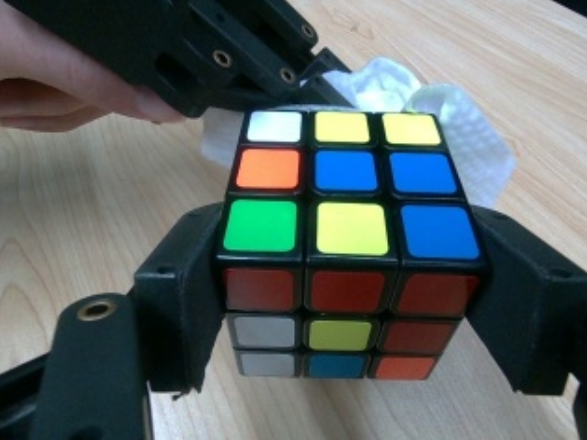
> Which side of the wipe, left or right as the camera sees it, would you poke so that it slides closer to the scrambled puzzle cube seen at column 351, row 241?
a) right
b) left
a) right
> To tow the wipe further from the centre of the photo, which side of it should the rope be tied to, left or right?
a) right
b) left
a) right
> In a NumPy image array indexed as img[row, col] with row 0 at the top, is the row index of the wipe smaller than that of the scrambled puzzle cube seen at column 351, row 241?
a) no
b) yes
b) yes
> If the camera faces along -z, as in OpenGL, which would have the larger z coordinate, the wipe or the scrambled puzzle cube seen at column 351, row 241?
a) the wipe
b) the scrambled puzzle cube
b) the scrambled puzzle cube
